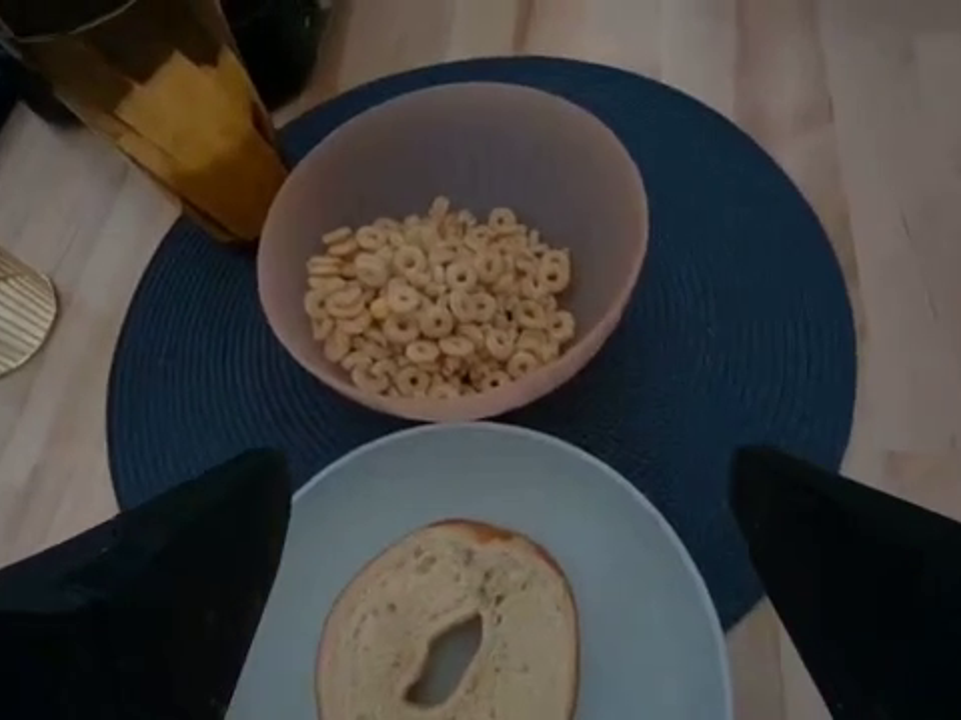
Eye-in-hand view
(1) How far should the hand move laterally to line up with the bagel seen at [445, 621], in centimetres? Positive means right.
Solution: -1.8
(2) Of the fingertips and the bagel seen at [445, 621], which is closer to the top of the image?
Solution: the fingertips
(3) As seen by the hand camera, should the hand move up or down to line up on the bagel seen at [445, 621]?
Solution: down
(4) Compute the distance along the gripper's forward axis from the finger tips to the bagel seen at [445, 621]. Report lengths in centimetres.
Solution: 9.9
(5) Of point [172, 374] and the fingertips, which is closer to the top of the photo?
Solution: point [172, 374]
